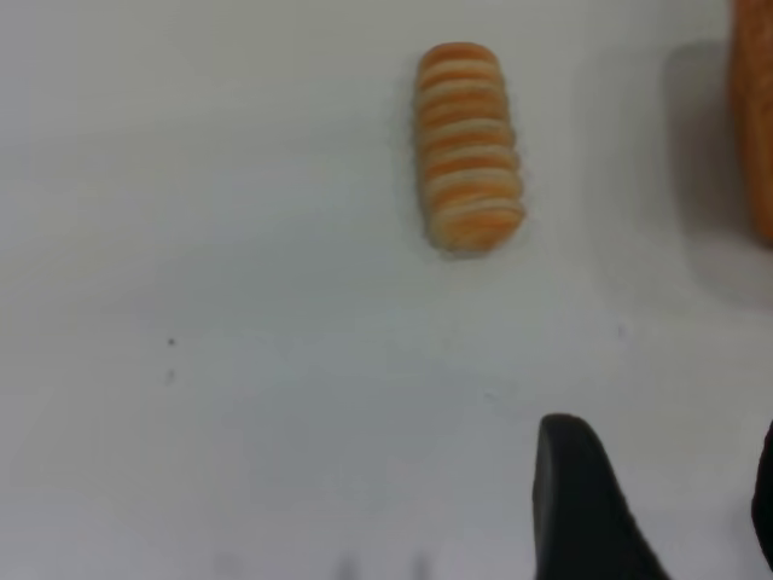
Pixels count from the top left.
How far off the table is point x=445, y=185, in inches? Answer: about 1.3 inches
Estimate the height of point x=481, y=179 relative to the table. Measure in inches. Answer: about 1.5 inches
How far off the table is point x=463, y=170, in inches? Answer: about 1.5 inches
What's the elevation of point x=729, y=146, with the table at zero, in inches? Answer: about 0.0 inches
